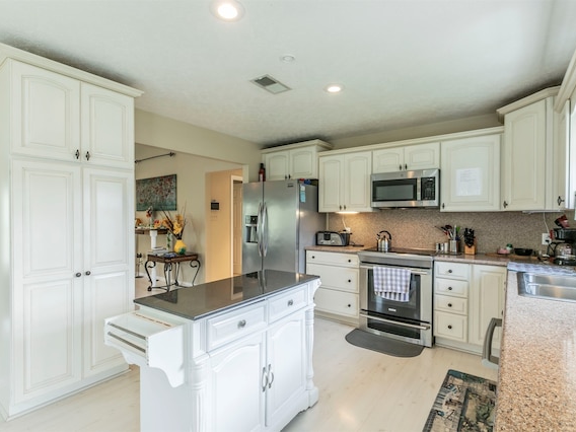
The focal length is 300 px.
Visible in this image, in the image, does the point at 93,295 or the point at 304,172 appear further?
the point at 304,172

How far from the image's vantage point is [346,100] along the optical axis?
2.92m

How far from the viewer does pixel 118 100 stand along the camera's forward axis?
2453 mm

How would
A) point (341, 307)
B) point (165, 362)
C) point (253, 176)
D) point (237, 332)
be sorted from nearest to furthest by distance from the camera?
point (165, 362) → point (237, 332) → point (341, 307) → point (253, 176)

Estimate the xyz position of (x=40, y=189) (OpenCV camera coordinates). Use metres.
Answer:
(-1.70, -0.18, 2.08)

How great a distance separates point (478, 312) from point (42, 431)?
3.47m

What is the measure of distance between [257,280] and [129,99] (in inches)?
73.8

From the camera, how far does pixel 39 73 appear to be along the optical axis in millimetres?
2047

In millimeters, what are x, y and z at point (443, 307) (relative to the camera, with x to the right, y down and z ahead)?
(1567, 923, 3018)

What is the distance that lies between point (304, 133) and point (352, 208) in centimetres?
120

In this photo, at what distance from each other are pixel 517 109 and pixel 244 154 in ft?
10.5

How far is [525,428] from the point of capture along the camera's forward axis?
1.98 feet

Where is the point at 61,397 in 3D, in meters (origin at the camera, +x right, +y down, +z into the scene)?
(-1.64, 1.31, 2.19)

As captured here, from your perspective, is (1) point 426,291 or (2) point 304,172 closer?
(1) point 426,291

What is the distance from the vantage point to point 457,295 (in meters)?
2.93

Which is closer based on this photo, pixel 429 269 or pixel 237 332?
pixel 237 332

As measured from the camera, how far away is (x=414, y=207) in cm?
341

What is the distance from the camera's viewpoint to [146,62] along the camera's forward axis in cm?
221

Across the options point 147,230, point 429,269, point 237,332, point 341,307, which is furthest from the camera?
point 147,230

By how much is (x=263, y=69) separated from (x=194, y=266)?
13.3 ft

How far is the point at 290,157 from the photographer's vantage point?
4.36 m

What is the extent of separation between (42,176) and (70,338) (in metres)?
1.17

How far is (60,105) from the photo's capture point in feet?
7.05
